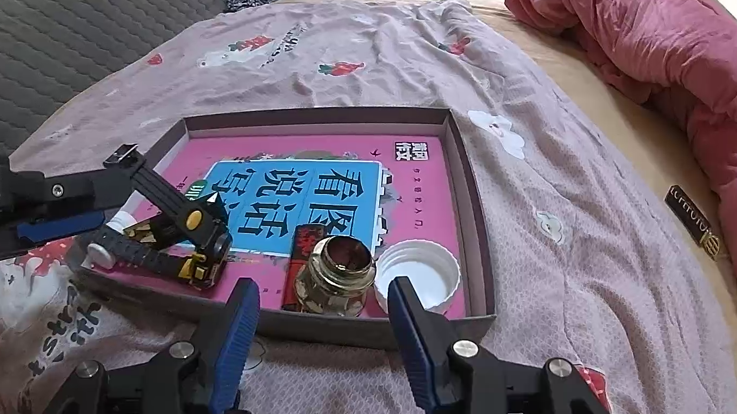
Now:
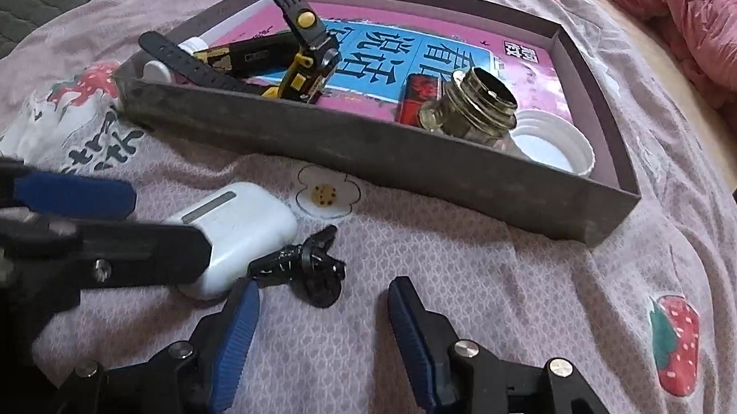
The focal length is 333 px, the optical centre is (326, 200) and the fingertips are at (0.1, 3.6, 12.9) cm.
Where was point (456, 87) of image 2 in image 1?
[311, 267]
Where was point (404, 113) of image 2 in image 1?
[289, 276]
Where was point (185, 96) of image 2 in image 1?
[122, 286]
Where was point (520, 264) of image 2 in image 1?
[396, 382]
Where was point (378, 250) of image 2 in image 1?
[283, 391]
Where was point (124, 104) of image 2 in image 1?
[79, 279]
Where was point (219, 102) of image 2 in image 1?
[148, 293]
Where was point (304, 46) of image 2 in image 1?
[196, 246]
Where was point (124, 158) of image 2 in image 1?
[91, 329]
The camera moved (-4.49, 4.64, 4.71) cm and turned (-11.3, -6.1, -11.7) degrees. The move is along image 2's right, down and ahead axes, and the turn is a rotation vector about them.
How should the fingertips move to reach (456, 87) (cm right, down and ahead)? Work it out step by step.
In image 1: (311, 267)
Lens distortion: too large to triangulate
Depth ≈ 12.4 cm
Right of the camera ≈ 5.4 cm
Down from the camera ≈ -4.7 cm
From the fingertips = (right, down, depth) − fingertips = (5.4, -4.7, 12.4) − (0.1, 3.6, 12.9) = (5.3, -8.3, -0.5) cm
Between the fingers? no
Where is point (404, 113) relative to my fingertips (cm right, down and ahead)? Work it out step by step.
In image 1: (289, 276)
Lens distortion: small
Without the rotation = (289, 276) rotated by (11.3, 6.1, 11.7) degrees = (317, 204)
Shift in y = 204 − 113 = 91 px
Pixels from centre = 204 − 200 = 4 px
Depth = (focal length × move down − pixels from centre × move ahead) ÷ shift = (333 × 4.64 − 4 × 4.71) ÷ 91 = (1545.12 − 18.84) ÷ 91 = 1526.28 ÷ 91 = 16.8 cm
Right of the camera ≈ 4.1 cm
Down from the camera ≈ -4.6 cm
From the fingertips = (right, down, depth) − fingertips = (4.1, -4.6, 16.8) − (0.1, 3.6, 12.9) = (4.0, -8.2, 3.9) cm
Between the fingers? no
